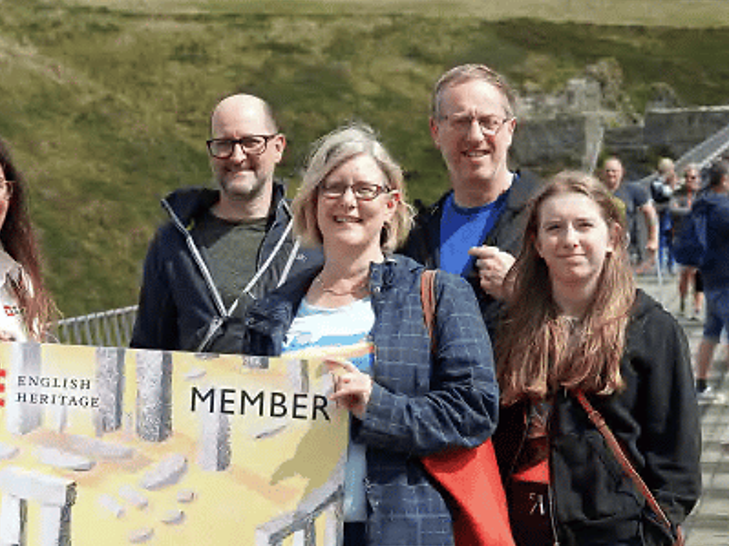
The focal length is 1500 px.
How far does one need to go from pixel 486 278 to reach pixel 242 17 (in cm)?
6049

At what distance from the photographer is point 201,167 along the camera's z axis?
4475 centimetres

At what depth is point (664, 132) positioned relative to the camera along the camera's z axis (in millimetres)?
35531

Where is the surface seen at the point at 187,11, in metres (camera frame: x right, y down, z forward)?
(-7.87, -11.59, 66.77)

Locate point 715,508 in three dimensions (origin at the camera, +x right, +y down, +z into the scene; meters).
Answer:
(1.97, 1.32, 8.45)

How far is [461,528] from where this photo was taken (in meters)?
3.33

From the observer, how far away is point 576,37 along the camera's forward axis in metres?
59.4

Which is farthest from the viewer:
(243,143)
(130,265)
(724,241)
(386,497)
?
(130,265)

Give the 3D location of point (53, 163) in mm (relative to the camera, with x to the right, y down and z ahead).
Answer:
(-8469, -2991, 40777)

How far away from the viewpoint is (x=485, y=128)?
158 inches

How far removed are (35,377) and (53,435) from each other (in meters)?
0.15

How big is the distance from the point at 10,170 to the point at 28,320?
0.39 m

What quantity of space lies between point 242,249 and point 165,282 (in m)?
0.23

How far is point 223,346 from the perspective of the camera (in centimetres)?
401

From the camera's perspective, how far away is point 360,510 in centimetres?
335

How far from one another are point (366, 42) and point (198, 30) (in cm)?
657

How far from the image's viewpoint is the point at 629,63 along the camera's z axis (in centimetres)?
5579

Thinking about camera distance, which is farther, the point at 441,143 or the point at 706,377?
the point at 706,377

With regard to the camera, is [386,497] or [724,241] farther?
[724,241]

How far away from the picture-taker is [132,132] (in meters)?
45.7

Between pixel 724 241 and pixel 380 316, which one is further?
pixel 724 241

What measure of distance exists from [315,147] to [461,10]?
67626 millimetres

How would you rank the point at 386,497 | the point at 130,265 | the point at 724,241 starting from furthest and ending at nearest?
1. the point at 130,265
2. the point at 724,241
3. the point at 386,497
